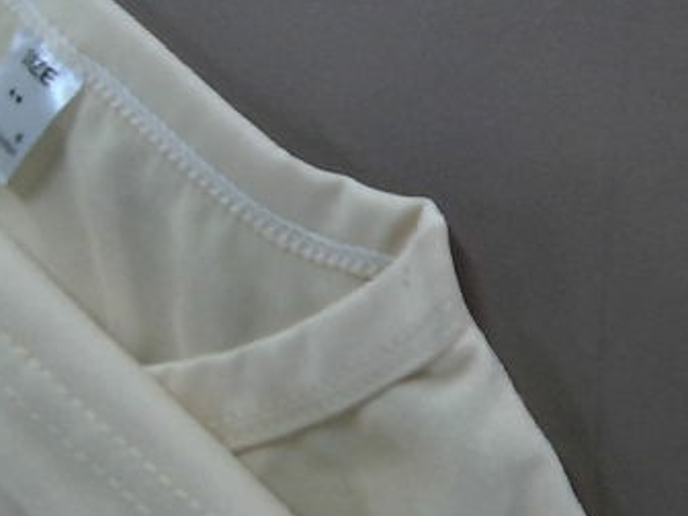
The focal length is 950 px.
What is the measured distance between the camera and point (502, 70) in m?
0.169

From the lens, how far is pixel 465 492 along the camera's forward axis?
0.552 ft

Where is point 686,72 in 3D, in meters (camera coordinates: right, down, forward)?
(0.060, -0.032, 0.158)

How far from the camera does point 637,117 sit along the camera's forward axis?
161 mm

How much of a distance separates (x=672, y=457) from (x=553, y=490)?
2.1 centimetres

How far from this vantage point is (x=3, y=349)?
7.43 inches

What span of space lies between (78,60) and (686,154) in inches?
4.68

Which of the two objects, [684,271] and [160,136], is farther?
[160,136]

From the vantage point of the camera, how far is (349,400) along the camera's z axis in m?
0.176

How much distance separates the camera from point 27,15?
0.198 meters

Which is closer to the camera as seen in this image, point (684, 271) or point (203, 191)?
point (684, 271)

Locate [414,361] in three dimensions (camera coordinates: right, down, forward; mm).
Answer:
(13, 19, 171)

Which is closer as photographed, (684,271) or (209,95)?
(684,271)

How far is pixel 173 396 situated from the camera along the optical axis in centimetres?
18.7

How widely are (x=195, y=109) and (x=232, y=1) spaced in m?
0.022

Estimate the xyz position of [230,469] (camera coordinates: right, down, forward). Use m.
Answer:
(-0.020, 0.038, 0.179)

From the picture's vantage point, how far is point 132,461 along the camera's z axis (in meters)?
0.181

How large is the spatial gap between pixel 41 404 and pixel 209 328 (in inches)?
1.30

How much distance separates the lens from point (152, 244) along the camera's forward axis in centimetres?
18.9

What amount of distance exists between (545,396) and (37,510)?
98 mm
